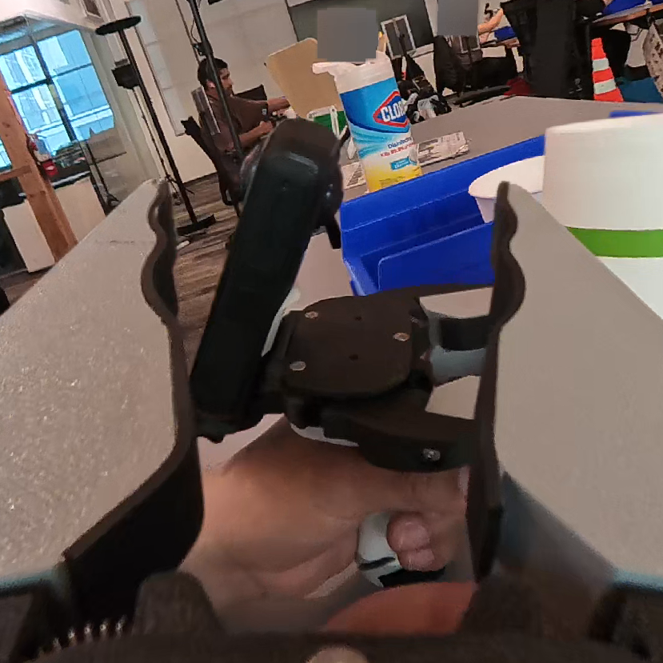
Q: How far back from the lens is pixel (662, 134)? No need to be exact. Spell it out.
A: Nineteen centimetres.
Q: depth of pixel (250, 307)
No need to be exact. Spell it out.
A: Twenty-two centimetres.
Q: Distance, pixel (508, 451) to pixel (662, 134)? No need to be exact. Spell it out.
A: Fifteen centimetres.
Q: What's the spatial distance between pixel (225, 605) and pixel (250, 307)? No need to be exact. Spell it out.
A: Fifteen centimetres.
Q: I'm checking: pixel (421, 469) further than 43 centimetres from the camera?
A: No.
